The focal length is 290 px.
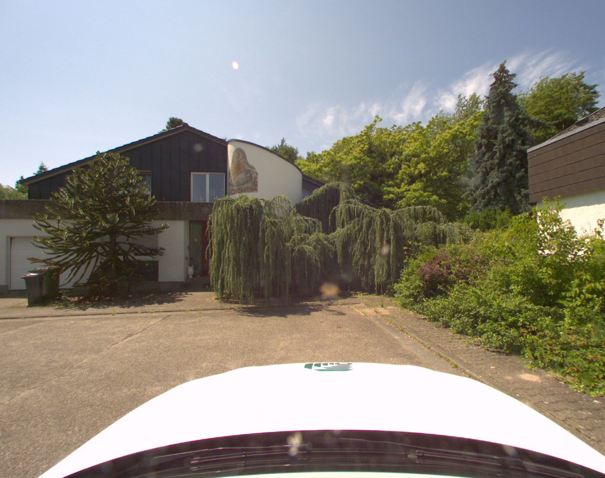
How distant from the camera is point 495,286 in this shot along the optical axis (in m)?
5.24

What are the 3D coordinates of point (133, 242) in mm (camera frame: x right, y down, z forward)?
(-6855, 181, 12666)

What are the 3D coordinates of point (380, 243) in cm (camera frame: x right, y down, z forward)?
(266, 16, 976)

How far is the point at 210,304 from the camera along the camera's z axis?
9.28 m

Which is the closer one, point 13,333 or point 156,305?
point 13,333

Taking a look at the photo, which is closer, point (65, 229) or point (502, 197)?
point (65, 229)

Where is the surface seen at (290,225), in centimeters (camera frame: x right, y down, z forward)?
(-34, -41, 959)

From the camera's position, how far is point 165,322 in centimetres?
713

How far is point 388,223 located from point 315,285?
317 centimetres

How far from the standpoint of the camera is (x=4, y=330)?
7031 mm

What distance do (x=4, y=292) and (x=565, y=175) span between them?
62.2 ft

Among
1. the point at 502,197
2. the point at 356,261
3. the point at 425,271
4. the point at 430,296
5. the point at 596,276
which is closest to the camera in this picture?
the point at 596,276

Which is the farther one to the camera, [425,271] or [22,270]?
[22,270]

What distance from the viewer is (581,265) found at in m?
4.39

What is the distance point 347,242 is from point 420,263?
386 cm

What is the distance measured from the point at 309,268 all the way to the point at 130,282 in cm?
672

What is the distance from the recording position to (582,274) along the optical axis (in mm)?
4099

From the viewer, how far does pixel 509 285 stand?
507 cm

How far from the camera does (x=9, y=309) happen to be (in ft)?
31.3

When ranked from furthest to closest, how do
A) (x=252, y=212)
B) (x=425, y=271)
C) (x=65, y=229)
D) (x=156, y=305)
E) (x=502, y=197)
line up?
(x=502, y=197) > (x=65, y=229) > (x=156, y=305) > (x=252, y=212) > (x=425, y=271)

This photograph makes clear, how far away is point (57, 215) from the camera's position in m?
12.4

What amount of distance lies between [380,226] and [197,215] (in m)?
7.57

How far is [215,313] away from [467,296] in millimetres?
6103
